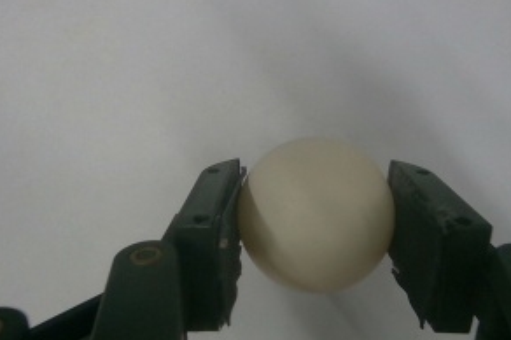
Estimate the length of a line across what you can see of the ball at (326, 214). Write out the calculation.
Actual span ≈ 3.2 cm
Edge pixels: (238, 214), (394, 214)
Span in the image = 394 − 238 = 156 px
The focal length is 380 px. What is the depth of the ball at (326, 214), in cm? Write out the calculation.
Distance = focal length × actual span ÷ span in the image = 380 × 3.2 ÷ 156 = 7.8 cm
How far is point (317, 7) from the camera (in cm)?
17.2
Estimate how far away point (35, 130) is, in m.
0.161
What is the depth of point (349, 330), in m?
0.151
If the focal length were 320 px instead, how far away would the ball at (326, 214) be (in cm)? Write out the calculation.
Distance = focal length × actual span ÷ span in the image = 320 × 3.2 ÷ 156 = 6.6 cm
